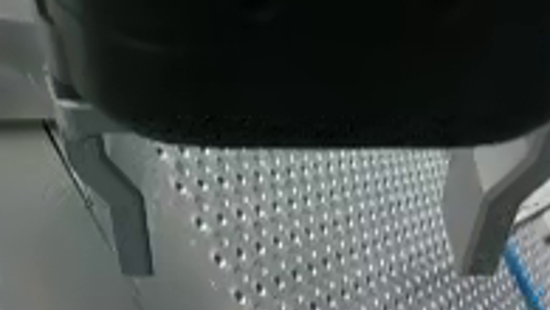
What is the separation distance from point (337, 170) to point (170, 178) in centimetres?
19.3

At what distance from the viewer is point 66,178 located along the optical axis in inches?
13.60

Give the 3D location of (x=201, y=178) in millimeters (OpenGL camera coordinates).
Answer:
(-37, -12, -431)

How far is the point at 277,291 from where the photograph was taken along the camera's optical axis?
426 mm

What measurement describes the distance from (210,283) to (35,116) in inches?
4.22

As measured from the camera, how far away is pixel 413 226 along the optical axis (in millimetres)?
633

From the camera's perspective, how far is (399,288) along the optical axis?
54.6 cm

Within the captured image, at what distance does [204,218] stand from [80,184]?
3.09 inches

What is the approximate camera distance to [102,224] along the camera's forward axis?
34.7 centimetres

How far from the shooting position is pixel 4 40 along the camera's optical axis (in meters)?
0.357

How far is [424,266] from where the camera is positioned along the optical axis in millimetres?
603

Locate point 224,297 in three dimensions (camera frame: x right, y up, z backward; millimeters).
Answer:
(-23, -65, -386)

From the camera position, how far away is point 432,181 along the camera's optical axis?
28.69 inches

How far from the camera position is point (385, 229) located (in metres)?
0.583

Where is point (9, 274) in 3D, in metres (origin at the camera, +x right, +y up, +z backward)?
(-0.092, -0.041, -0.291)

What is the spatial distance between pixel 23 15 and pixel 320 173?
0.228m
